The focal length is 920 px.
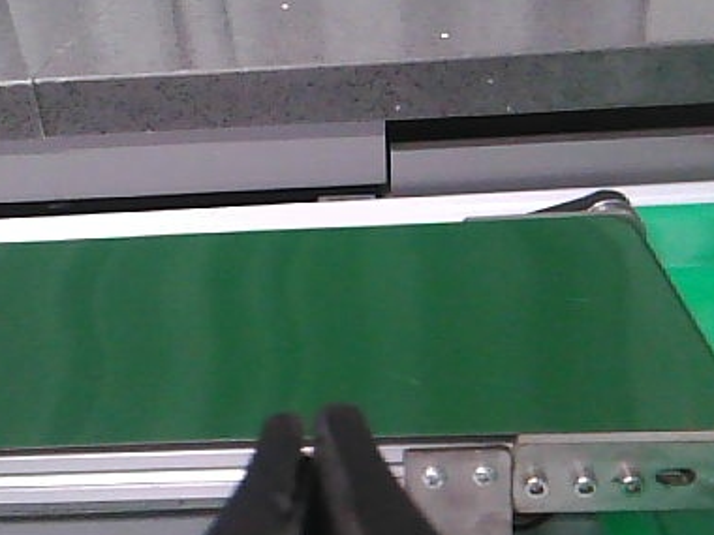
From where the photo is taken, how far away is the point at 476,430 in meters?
0.295

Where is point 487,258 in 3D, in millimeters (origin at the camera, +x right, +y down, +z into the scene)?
(55, -4, 392)

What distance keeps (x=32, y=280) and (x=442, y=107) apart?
0.938 feet

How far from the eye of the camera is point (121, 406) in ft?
1.031

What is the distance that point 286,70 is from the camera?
1.848 feet

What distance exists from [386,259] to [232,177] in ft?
0.806

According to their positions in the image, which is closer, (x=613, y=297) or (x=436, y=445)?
(x=436, y=445)

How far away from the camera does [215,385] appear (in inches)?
12.72

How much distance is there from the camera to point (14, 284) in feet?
1.284

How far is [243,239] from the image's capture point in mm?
417

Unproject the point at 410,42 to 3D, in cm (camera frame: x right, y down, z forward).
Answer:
(3.5, -14.6, 59.9)

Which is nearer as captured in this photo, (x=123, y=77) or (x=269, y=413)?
(x=269, y=413)

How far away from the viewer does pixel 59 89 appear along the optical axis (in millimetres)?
565

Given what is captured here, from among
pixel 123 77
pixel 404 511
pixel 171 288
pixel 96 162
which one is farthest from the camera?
pixel 96 162

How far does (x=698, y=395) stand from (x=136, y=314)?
207 millimetres

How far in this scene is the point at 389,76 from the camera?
1.858 ft

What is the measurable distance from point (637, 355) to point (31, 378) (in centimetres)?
21.4

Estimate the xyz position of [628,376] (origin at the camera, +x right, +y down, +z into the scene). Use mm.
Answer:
(90, 36, 316)

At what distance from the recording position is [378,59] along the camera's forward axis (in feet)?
1.866

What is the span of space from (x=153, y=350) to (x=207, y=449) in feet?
0.199

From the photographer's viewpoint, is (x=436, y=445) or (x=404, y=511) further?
(x=436, y=445)

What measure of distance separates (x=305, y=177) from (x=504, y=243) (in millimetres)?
241

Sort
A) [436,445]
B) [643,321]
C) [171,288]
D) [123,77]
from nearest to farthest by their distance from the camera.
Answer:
1. [436,445]
2. [643,321]
3. [171,288]
4. [123,77]
